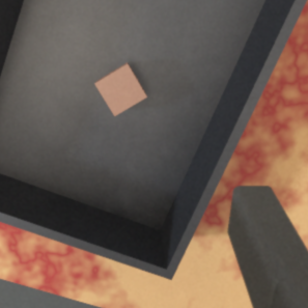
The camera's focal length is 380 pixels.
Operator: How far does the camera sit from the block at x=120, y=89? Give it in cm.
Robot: 19.5 centimeters or so.
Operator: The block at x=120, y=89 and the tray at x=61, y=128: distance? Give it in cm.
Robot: Looks like 4.8 centimeters.
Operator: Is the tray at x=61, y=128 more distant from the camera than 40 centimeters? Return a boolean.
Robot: false
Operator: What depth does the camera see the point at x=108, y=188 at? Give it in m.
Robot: Depth: 0.231 meters.
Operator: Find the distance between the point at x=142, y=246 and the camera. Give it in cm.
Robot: It's 21.2 centimeters away.
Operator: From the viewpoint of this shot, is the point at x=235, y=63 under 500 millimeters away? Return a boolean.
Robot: true
